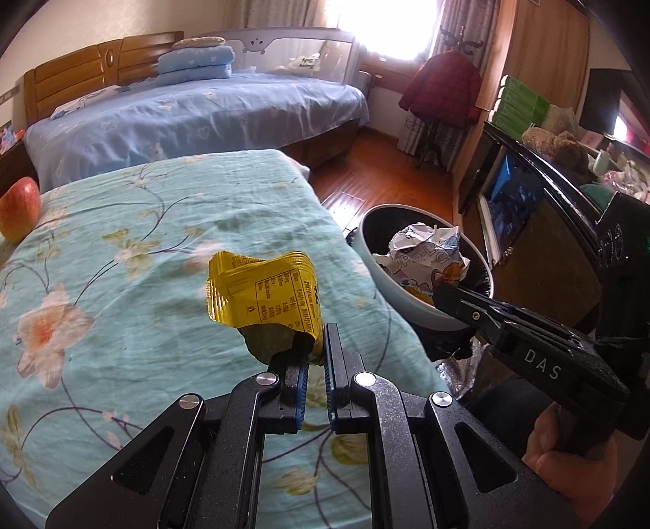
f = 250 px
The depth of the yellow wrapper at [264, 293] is 11 cm.
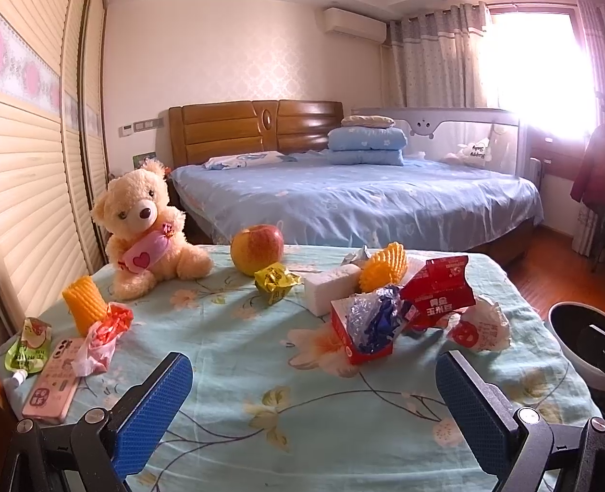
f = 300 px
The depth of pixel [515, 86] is 196 cm.
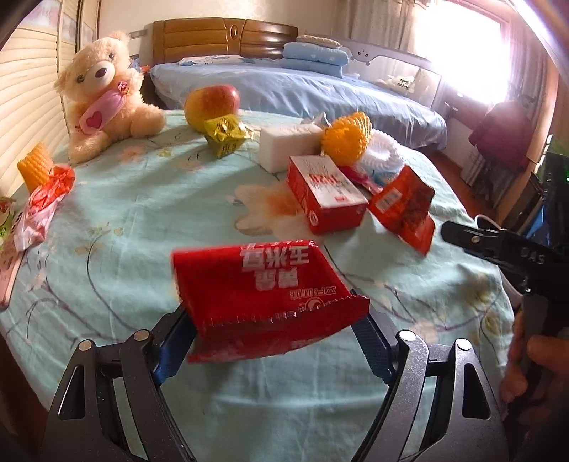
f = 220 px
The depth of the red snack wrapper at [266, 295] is 9 cm.
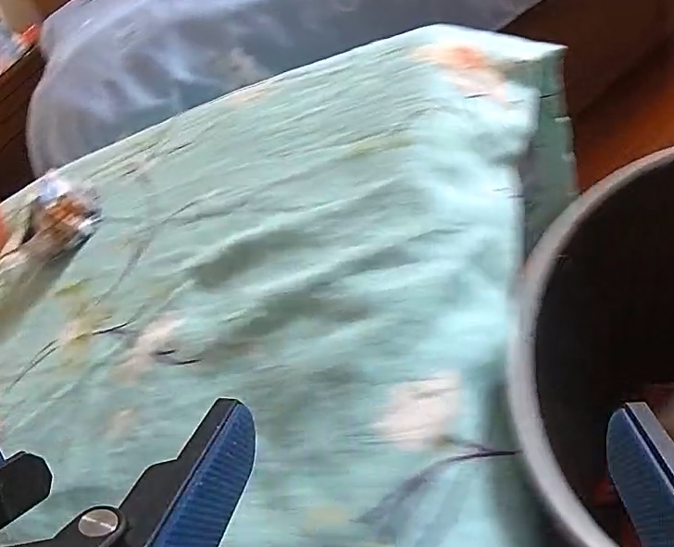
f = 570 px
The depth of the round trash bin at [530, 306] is 20 cm.
